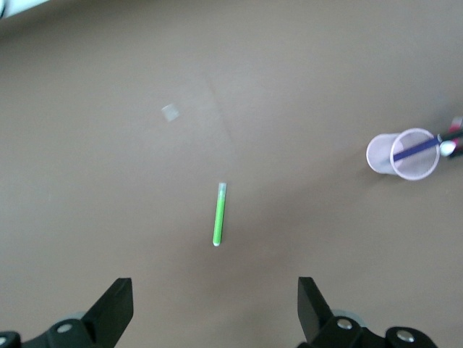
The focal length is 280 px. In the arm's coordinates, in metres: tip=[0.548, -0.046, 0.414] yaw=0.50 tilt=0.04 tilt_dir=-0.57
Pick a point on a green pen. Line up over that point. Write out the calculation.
Green pen: pixel (222, 186)
Going straight down, the gripper lands at: (224, 182)
Gap right in the picture ~ -0.005 m
Gap up in the picture ~ -0.009 m
Picture right, in the arm's axes = (cos(yaw), sin(yaw)) = (cos(0.50), sin(0.50)) = (0.878, 0.479)
Picture up, in the arm's axes = (-sin(yaw), cos(yaw)) = (-0.479, 0.878)
Move = gap right * picture right + gap up * picture up = -0.005 * (0.878, 0.479) + (-0.009) * (-0.479, 0.878) = (0.000, -0.010) m
New position = tip + move = (0.548, -0.046) + (0.000, -0.010) = (0.548, -0.056) m
Length of the move = sqrt(0.000**2 + (-0.010)**2) = 0.010 m
Lined up to begin with (within 0.02 m)? 0.010 < 0.02, so yes
